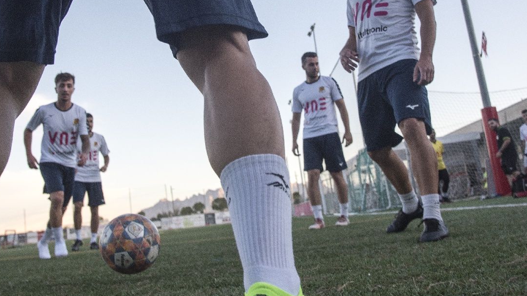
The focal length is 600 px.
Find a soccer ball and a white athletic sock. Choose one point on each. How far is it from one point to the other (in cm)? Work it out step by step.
Soccer ball: at (130, 244), depth ≈ 228.2 cm
White athletic sock: at (261, 220), depth ≈ 87.9 cm
Offset across the image ≈ 57.8 cm
Depth offset = 228.2 − 87.9 = 140.3 cm
Distance = √(offset across the image² + depth offset²) = √(57.8² + 140.3²) = 151.7 cm
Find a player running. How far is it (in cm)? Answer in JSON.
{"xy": [394, 73], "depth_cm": 257.1}
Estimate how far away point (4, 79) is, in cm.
110.7
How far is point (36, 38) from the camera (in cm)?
108.7
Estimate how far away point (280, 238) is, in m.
0.884
